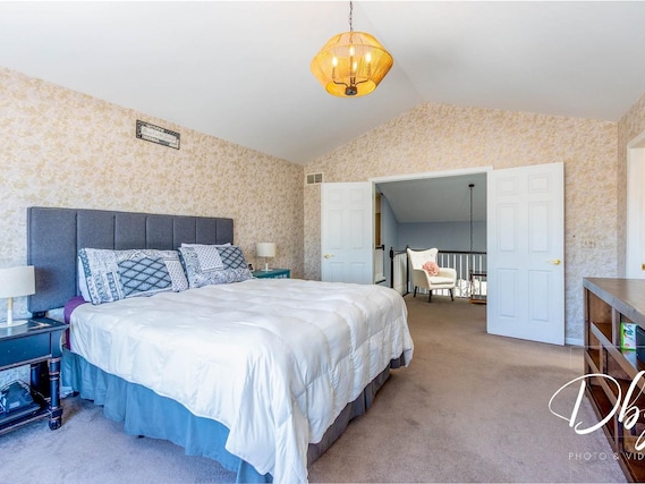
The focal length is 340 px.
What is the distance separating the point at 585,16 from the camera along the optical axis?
2110 mm

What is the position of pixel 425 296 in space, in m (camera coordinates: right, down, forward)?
(2.05, 1.09, 6.90)

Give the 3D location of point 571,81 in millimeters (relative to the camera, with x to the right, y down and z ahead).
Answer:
(2117, -1369, 2976)

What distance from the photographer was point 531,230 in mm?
3939

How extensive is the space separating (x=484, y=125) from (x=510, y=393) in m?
3.16

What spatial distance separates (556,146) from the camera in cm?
392

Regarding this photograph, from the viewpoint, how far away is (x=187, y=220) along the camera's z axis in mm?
3603

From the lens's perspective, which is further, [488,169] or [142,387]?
[488,169]

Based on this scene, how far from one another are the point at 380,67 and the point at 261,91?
1728 millimetres

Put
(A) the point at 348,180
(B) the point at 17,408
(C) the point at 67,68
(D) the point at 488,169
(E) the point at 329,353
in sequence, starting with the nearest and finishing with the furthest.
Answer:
(E) the point at 329,353 < (B) the point at 17,408 < (C) the point at 67,68 < (D) the point at 488,169 < (A) the point at 348,180

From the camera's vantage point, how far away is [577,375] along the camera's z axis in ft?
9.68

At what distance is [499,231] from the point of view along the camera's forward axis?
163 inches

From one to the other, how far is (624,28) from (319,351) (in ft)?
8.73

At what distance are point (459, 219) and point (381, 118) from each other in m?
3.97

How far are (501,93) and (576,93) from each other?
661mm

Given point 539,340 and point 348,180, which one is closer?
point 539,340

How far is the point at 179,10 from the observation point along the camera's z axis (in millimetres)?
2245

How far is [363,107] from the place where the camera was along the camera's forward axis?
4277 millimetres

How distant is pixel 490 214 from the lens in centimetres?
418

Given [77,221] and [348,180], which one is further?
[348,180]

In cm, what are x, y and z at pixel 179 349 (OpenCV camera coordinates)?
(-68, 51, 159)

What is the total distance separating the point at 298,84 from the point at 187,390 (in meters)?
2.98

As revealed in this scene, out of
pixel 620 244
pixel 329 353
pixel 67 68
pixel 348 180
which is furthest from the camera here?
pixel 348 180
